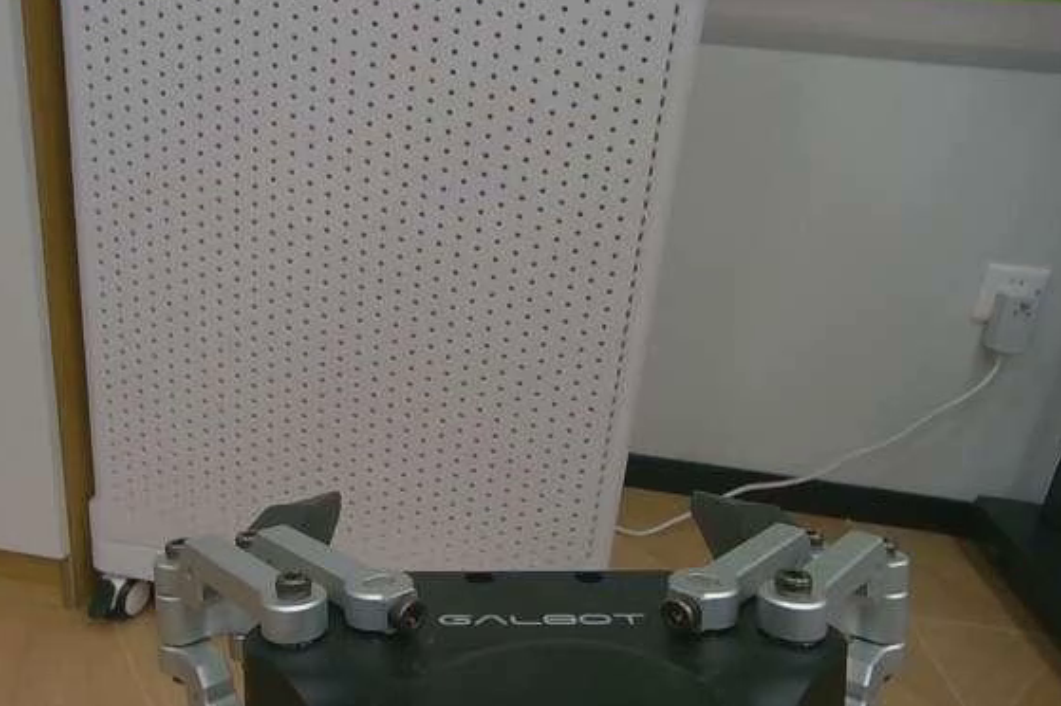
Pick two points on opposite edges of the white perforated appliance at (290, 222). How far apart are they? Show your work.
True size ≈ 53.8 cm
Opposite edges: (78, 222), (663, 222)
Apparent size = 663 - 78 = 585 px
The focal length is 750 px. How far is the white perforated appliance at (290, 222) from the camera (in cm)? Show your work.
Depth = focal length × true size / apparent size = 750 × 53.8 / 585 = 69.0 cm
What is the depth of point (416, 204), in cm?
65.2
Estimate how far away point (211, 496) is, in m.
0.775
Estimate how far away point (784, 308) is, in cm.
111.4
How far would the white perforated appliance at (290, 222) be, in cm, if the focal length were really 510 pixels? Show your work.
Depth = focal length × true size / apparent size = 510 × 53.8 / 585 = 46.9 cm
